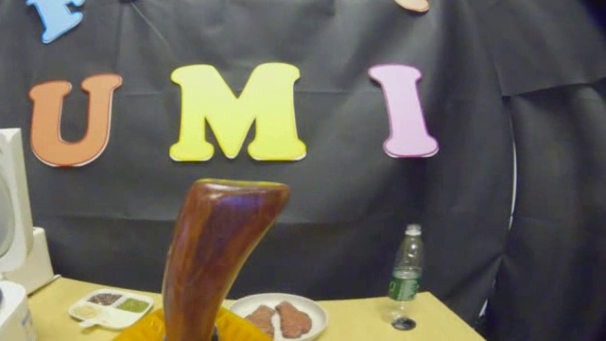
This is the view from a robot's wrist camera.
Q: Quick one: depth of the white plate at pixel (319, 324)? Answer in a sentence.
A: It's roughly 50.3 cm from the lens.
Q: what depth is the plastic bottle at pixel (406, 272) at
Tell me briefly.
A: Roughly 53.0 cm from the viewpoint.
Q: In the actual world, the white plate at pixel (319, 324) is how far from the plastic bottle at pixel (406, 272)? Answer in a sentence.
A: The distance is about 19.7 cm.
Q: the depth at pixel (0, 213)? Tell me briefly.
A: Looks like 22.7 cm.
